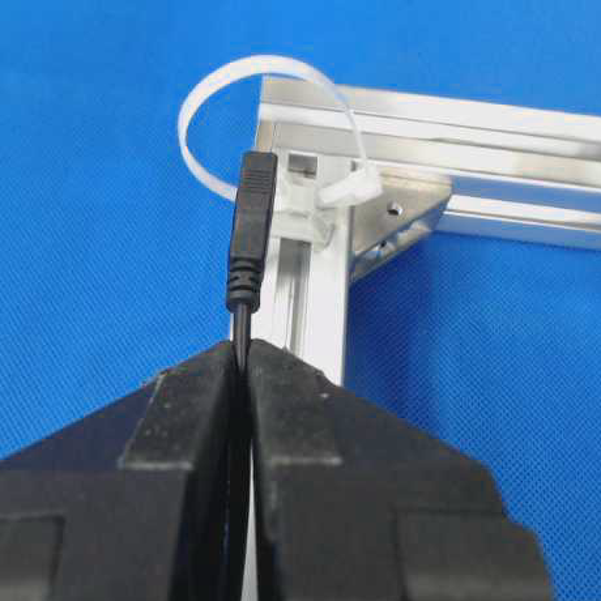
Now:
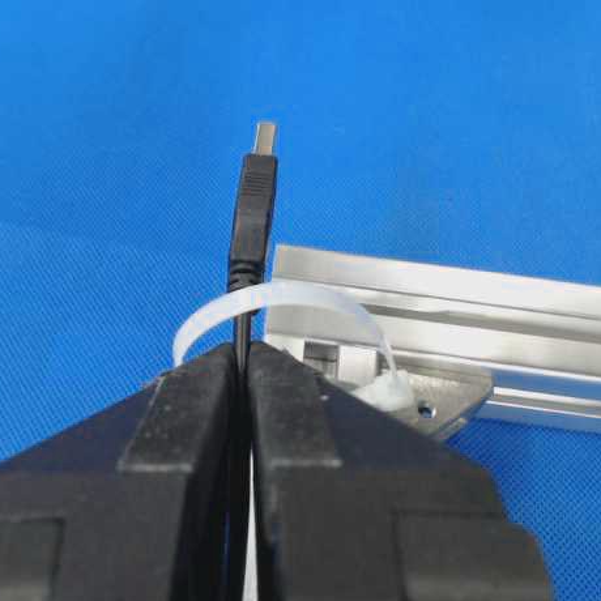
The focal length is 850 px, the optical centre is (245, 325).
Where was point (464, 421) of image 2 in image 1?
[423, 228]
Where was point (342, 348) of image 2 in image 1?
[322, 158]
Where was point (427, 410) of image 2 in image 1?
[395, 212]
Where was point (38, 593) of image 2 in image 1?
on the gripper
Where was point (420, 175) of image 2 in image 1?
[397, 45]
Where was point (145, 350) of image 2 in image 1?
[152, 184]
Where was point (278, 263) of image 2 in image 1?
[268, 91]
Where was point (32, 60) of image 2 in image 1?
out of view
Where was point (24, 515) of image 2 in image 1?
on the gripper
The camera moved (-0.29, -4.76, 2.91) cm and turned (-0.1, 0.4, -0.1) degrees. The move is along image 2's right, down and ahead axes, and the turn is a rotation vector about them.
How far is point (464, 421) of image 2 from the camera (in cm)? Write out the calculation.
In image 1: (423, 228)
Lens distortion: small
With the camera's turn undone = (423, 228) rotated by (0.1, -0.4, 0.1) degrees = (417, 227)
Parallax in y = 227 − 421 = -194 px
Pixels from centre = 227 − 325 = -98 px
Depth = (focal length × move down − pixels from centre × move ahead) / parallax = (850 × (-4.76) − (-98) × 2.91) / (-194) = (-4046 − (-285.18)) / (-194) = -3760.82 / (-194) = 19.4 cm
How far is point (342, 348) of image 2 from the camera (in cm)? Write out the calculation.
In image 1: (322, 158)
Lens distortion: small
With the camera's turn undone = (322, 158) rotated by (0.1, -0.4, 0.1) degrees = (316, 157)
Parallax in y = 157 − 348 = -191 px
Pixels from centre = 157 − 325 = -168 px
Depth = (focal length × move down − pixels from centre × move ahead) / parallax = (850 × (-4.76) − (-168) × 2.91) / (-191) = (-4046 − (-488.88)) / (-191) = -3557.12 / (-191) = 18.6 cm
